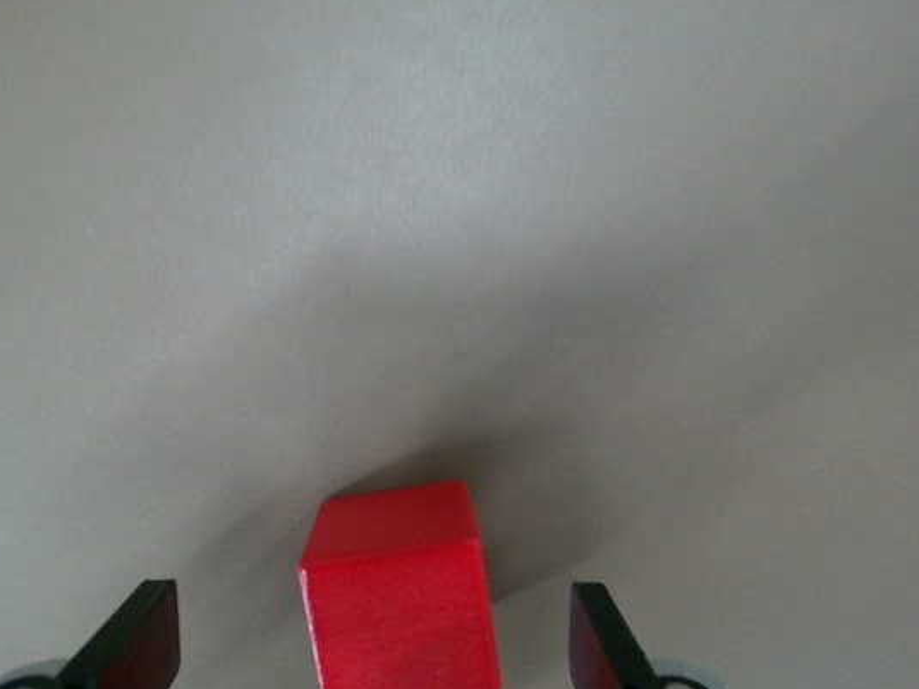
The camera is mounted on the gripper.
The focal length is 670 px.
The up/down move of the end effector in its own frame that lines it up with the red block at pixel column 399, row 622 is 0.008 m down.
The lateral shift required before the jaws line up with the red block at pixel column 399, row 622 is 0.006 m to the right.
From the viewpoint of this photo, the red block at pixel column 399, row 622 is 0.168 m away.
